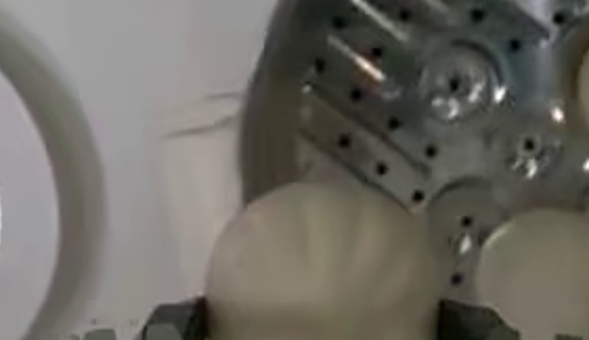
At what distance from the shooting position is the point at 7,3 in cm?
48.9

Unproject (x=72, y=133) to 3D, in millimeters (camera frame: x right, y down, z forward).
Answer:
(-166, -28, 511)

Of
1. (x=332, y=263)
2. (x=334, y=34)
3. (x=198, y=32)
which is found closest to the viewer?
(x=332, y=263)

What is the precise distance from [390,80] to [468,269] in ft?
0.371

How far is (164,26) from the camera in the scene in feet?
1.615

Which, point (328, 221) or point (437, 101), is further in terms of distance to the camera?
point (437, 101)

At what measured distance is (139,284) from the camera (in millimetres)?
538

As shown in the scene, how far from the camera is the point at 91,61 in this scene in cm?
49.9

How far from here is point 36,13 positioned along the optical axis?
1.610ft

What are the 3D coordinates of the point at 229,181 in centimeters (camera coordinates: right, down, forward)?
(-2.9, 0.5, 30.9)

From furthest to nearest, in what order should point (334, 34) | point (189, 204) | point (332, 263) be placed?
point (334, 34), point (189, 204), point (332, 263)

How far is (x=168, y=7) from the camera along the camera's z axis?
1.605ft

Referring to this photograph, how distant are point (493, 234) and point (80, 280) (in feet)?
1.072

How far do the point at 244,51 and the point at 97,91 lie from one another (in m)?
0.113

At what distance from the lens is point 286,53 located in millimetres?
351

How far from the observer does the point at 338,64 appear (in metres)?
0.354

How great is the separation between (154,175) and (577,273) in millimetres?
308

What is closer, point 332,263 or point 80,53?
point 332,263

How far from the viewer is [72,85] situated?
0.502m

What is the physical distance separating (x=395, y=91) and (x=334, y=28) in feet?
0.149

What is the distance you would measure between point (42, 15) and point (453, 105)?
12.08 inches

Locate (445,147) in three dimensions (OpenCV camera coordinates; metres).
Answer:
(0.079, -0.012, 0.364)

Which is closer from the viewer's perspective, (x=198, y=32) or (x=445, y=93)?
(x=445, y=93)
